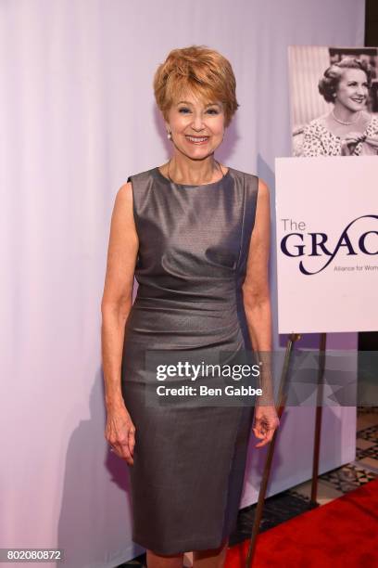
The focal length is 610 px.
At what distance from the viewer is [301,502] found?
3.28 metres

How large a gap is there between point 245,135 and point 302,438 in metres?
1.75

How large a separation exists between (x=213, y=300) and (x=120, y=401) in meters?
0.43

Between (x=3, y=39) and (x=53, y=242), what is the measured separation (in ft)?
2.40

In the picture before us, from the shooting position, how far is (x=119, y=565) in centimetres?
272

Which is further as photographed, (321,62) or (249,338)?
(321,62)

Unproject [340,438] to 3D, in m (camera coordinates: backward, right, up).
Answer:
(-3.75, 0.93, -0.95)

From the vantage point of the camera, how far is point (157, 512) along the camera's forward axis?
6.37ft

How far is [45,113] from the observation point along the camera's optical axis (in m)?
2.25

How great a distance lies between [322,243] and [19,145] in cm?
117

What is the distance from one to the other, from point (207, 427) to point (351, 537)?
1.35 m

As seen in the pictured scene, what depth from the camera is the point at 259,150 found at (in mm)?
3084

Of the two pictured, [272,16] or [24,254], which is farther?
[272,16]

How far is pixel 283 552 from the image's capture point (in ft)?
8.92

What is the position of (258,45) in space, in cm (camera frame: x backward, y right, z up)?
(-295, 34, 115)

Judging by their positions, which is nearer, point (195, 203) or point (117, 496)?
point (195, 203)

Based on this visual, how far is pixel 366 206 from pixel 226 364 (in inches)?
33.3

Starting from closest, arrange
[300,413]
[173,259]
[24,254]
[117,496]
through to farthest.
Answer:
[173,259], [24,254], [117,496], [300,413]

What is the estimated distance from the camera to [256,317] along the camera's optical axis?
2053 mm

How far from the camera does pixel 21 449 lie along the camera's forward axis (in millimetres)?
2330

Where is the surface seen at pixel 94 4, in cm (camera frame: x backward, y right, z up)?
(-233, -36, 107)

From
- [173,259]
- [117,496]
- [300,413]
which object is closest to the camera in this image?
[173,259]

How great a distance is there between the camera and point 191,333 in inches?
74.3
